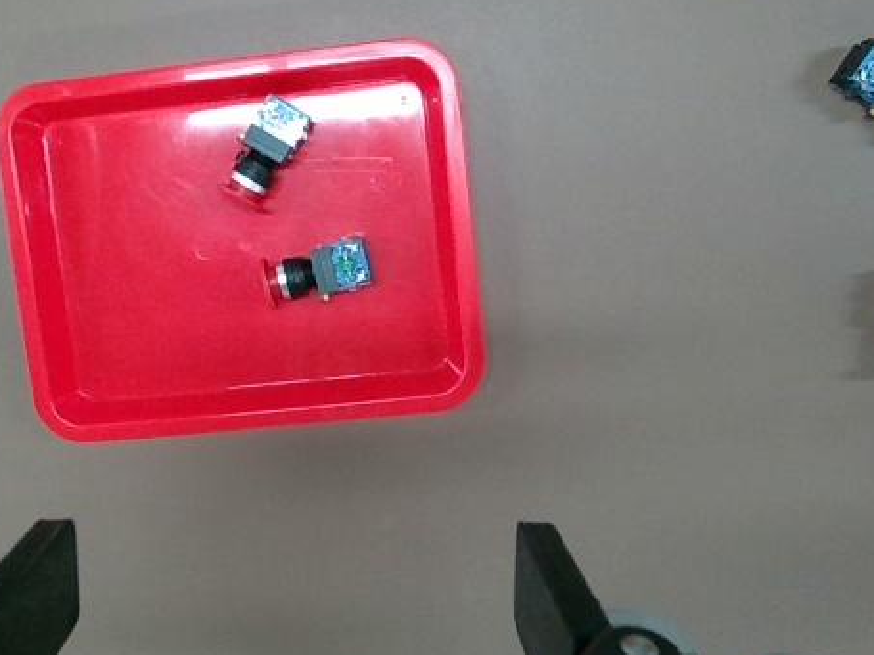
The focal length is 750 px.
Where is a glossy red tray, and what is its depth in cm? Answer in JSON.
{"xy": [64, 364], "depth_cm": 55.5}
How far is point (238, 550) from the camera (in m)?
0.578
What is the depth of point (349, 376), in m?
0.559
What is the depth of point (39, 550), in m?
0.133
